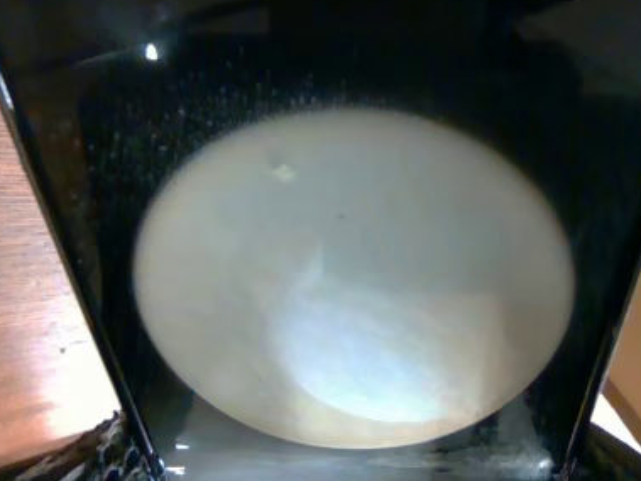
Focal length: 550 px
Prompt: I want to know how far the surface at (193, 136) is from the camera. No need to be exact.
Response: About 3 in.

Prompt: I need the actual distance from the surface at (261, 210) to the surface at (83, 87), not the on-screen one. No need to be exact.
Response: About 1 in.

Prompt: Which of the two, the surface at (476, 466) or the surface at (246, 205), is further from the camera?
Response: The surface at (476, 466).

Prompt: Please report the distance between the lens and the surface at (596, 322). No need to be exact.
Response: About 3 in.

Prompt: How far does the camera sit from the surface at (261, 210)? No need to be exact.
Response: About 3 in.

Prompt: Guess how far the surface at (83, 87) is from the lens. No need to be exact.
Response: About 3 in.

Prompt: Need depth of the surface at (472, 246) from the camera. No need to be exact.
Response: About 3 in.

